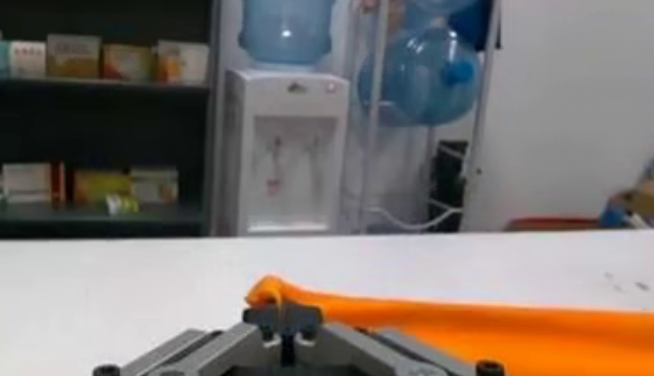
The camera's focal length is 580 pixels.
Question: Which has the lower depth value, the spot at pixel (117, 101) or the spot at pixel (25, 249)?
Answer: The spot at pixel (25, 249).

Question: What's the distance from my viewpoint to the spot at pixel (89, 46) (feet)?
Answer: 5.2 ft.

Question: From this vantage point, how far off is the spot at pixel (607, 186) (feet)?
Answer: 8.0 ft.

